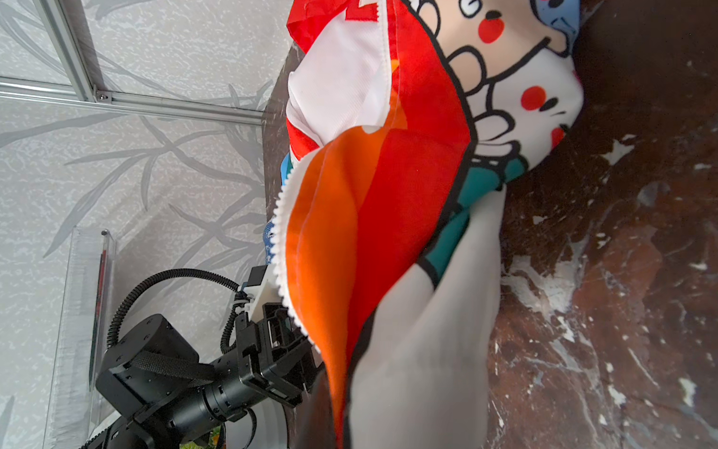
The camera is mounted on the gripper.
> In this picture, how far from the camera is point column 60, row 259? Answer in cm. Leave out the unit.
62.2
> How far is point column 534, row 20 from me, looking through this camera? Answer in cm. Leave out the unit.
16.1
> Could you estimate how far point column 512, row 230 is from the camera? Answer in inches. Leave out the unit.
8.5
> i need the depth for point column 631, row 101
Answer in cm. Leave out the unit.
16.0
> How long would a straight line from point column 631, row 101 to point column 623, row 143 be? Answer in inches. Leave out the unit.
0.7
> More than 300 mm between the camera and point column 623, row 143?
No.
